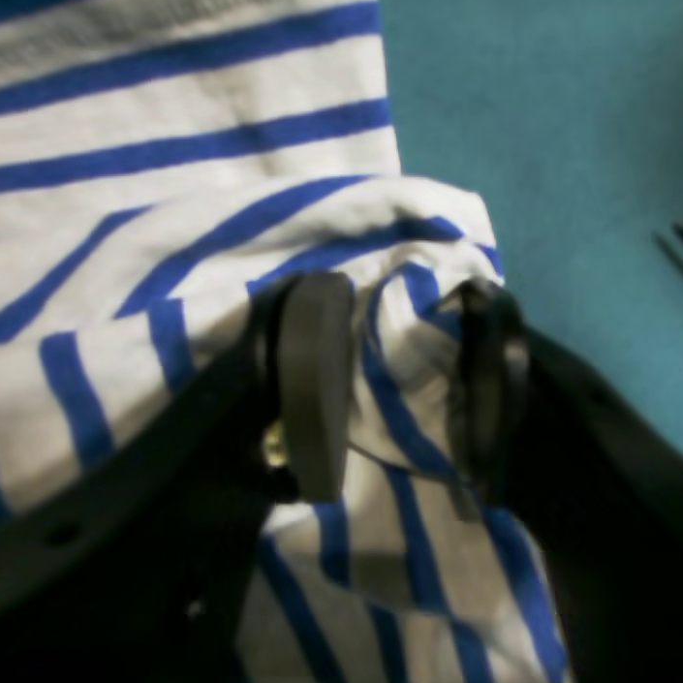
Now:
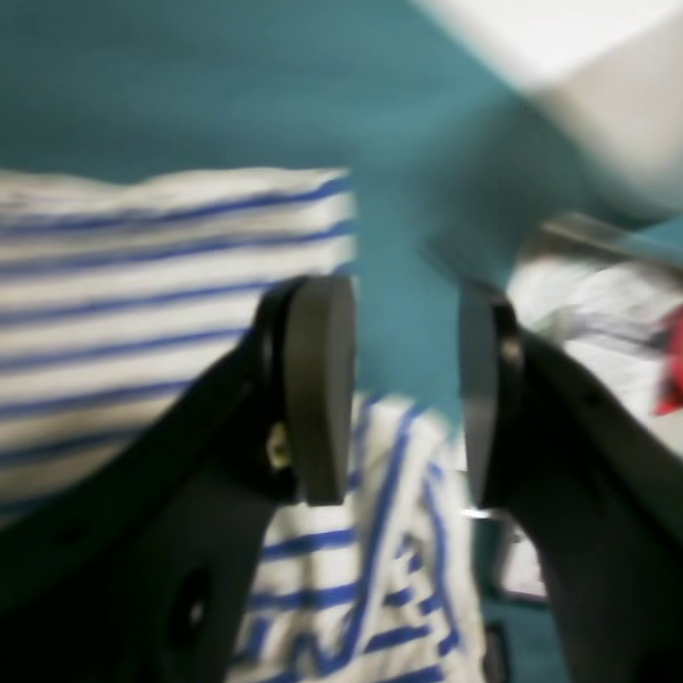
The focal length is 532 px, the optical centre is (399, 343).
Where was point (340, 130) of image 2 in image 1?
[485, 25]
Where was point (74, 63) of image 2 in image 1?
out of view
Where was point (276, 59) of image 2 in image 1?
out of view
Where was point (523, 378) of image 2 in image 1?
on the gripper
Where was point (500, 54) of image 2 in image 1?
out of view
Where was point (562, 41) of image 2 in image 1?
out of view
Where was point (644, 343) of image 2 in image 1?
out of view
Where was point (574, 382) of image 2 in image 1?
on the gripper
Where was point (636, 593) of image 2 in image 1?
on the gripper
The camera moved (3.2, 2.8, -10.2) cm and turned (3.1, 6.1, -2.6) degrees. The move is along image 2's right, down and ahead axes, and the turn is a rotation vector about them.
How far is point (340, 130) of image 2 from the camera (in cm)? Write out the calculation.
In image 1: (485, 25)
Lens distortion: small
With the camera's turn undone = (485, 25) rotated by (-3.1, -6.1, 2.6) degrees = (439, 69)
Disparity in x = 439 - 340 = 99 px
Pixels from centre = 439 - 399 = 40 px
Depth = (focal length * move right - pixels from centre * move ahead) / disparity = (532 * 3.2 - 40 * (-10.2)) / 99 = (1702.4 - (-408)) / 99 = 2110.4 / 99 = 21.3 cm
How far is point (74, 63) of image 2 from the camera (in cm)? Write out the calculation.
In image 1: out of view, so can't triangulate
Estimated depth ≈ 19.4 cm
